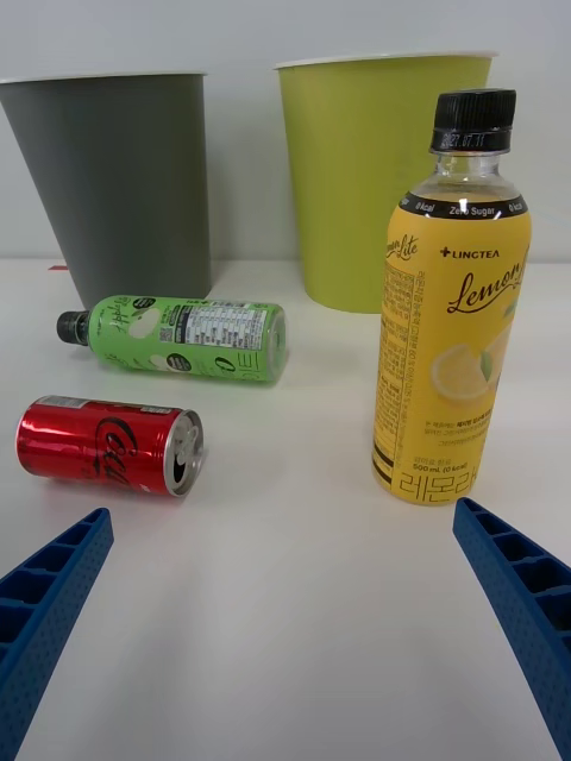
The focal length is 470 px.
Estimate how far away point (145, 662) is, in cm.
20.7
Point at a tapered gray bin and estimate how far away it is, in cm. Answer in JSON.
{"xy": [119, 180], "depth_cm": 42.5}
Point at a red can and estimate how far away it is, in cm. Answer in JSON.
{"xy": [110, 445], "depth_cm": 26.8}
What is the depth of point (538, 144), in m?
0.543
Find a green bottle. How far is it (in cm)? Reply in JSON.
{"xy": [177, 338], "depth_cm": 37.4}
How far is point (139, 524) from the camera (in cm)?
27.3
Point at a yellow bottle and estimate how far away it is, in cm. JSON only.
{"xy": [452, 322], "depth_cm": 20.8}
